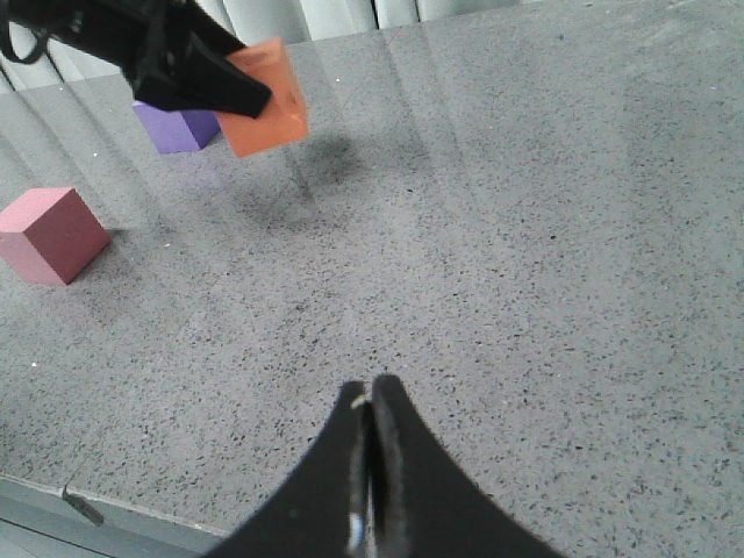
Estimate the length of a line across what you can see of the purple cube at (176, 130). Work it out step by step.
Actual span ≈ 7.6 cm
Endpoints: (144, 126), (214, 135)
Span in pixels = √((214 - 144)² + (135 - 126)²) = 71 px
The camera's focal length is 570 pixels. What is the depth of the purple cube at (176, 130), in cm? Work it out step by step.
Distance = focal length × actual span / span in pixels = 570 × 7.6 / 71 = 61.0 cm
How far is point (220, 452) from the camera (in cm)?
30.6
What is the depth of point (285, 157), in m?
0.546
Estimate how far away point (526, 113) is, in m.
0.480
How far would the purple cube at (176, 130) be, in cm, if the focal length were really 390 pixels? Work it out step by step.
Distance = focal length × actual span / span in pixels = 390 × 7.6 / 71 = 41.7 cm
